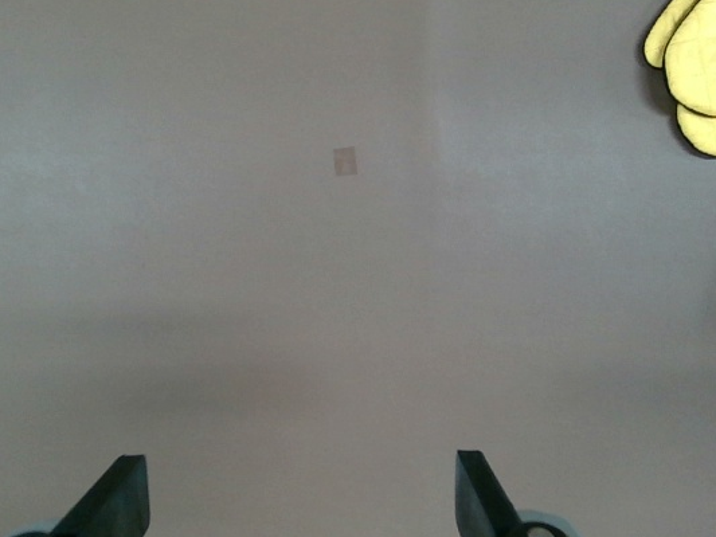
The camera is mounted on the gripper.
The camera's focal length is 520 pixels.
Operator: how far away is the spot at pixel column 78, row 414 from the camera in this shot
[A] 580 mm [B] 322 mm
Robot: A
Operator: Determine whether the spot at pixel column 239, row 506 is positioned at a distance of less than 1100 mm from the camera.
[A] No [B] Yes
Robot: B
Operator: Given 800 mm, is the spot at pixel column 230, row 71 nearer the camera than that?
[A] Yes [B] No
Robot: A
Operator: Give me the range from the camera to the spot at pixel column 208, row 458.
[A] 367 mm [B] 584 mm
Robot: B
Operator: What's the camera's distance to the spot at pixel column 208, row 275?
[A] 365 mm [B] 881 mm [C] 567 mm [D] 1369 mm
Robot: C
